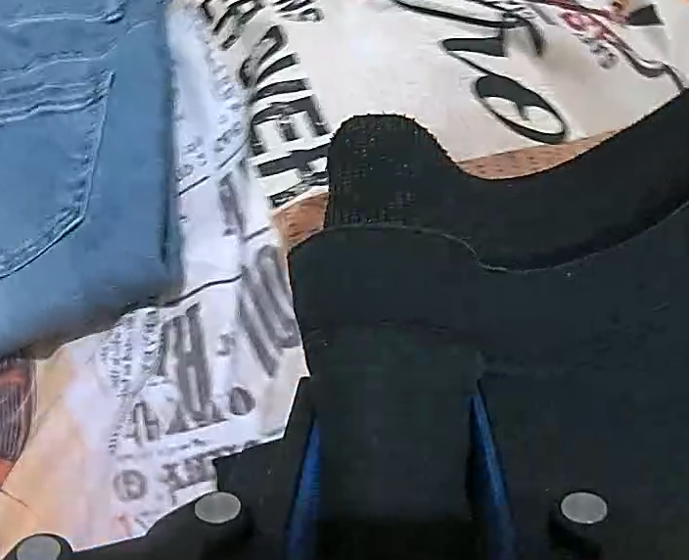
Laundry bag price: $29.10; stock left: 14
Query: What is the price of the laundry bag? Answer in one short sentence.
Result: The laundry bag costs $29.10.
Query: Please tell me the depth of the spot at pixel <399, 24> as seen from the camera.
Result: ~328 mm.
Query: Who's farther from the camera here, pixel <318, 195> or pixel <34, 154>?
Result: Pixel <34, 154>.
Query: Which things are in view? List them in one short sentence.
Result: There is a folded blue denim garment, a pale printed surface and black gripper parts with round grey spots.
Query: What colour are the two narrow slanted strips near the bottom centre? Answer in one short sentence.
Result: The strips are blue.
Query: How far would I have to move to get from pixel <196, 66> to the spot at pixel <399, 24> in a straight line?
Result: ~133 mm.
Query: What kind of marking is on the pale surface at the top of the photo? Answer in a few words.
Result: Large dark printed lettering
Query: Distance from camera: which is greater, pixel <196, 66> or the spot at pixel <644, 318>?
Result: Pixel <196, 66>.
